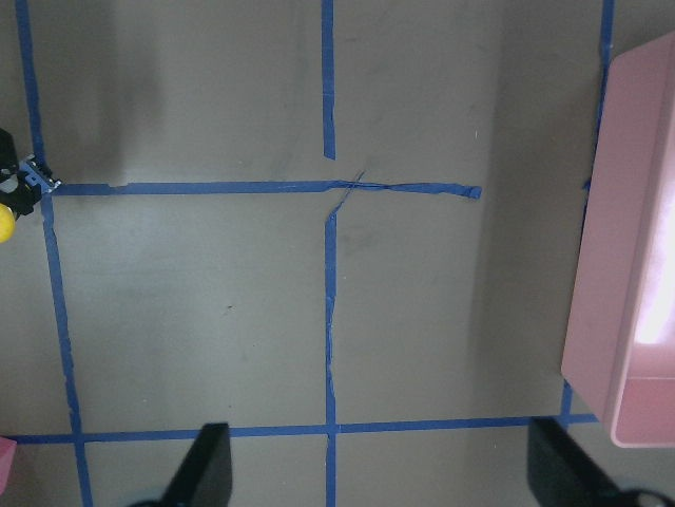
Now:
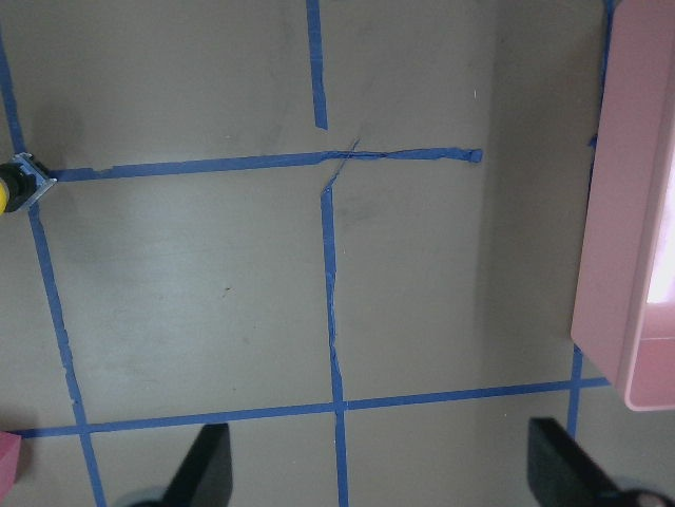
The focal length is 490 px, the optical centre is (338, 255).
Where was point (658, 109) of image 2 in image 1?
[648, 158]
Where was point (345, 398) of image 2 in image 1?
[338, 421]
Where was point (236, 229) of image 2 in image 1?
[242, 250]
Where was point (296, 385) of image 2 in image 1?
[291, 405]
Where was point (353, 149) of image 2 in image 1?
[359, 180]
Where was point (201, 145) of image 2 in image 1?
[214, 168]
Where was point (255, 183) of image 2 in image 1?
[263, 206]
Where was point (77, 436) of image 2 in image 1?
[72, 445]
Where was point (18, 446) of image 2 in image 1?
[12, 451]
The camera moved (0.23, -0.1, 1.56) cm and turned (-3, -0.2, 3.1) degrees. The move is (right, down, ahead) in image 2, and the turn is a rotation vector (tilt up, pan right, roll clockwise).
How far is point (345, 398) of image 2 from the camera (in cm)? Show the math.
In image 1: (338, 421)
Lens distortion: small
Without the rotation = (338, 421) rotated by (3, 0.2, -3.1) degrees = (348, 393)
Parallax in y = 393 - 398 = -5 px, too small to triangulate
Depth by eye ≈ 47.6 cm
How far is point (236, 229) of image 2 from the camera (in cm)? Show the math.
In image 1: (242, 250)
Lens distortion: small
Without the rotation = (242, 250) rotated by (3, 0.2, -3.1) degrees = (243, 229)
Parallax in x = 243 - 236 = 7 px, too small to triangulate
Depth by eye ≈ 42.2 cm
